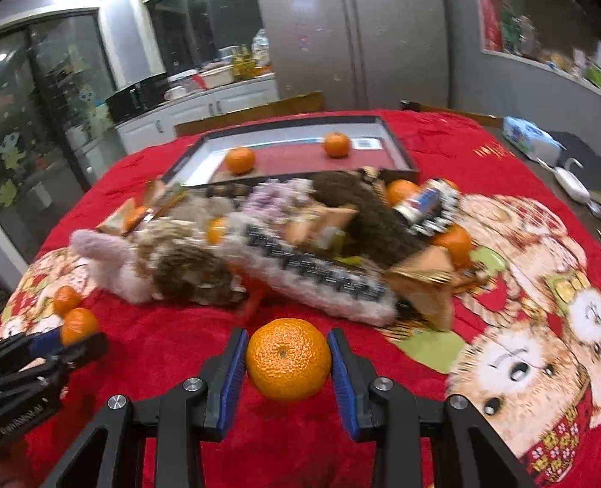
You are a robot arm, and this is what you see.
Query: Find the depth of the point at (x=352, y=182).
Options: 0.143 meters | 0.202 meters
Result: 0.202 meters
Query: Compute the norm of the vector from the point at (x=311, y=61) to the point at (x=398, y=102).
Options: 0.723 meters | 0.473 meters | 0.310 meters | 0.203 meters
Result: 0.473 meters
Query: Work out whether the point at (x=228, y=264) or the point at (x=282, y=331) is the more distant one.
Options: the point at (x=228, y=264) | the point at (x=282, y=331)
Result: the point at (x=228, y=264)
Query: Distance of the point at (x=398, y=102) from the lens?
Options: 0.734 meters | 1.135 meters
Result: 1.135 meters
